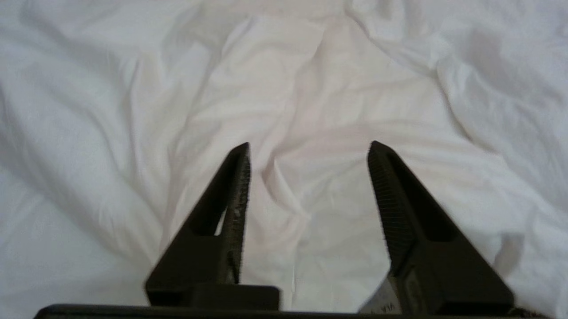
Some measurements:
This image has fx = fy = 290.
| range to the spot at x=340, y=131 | 19.6in |
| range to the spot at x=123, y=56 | 18.7in |
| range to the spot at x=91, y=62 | 18.1in |
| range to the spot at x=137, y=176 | 17.8in |
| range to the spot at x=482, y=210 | 18.1in |
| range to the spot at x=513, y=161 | 18.0in |
